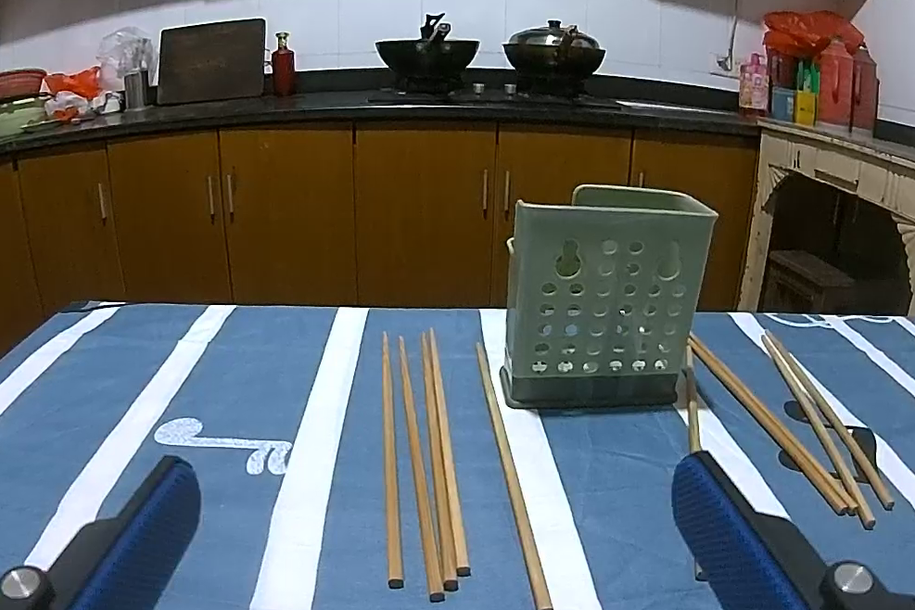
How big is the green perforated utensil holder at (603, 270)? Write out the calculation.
Actual size ≈ 15.9 cm
Opposite edges: (602, 405), (615, 186)
Size in pixels = sqrt((615 - 602)^2 + (405 - 186)^2) = 219 px
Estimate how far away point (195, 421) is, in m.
0.36
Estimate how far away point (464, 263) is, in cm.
162.1
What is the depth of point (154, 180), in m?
1.49
